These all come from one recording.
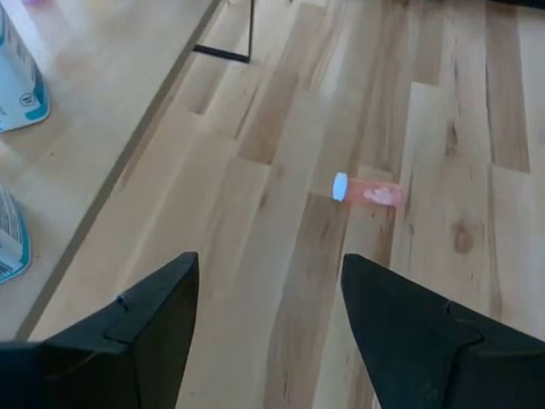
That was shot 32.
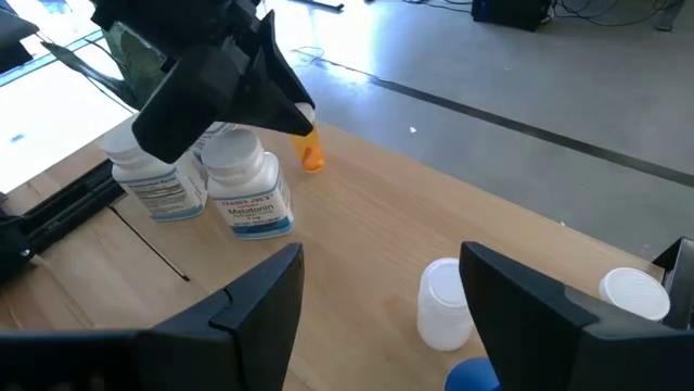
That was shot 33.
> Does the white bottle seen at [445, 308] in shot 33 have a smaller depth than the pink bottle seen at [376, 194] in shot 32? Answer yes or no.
yes
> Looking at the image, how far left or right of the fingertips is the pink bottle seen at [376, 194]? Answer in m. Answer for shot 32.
0.123 to the right
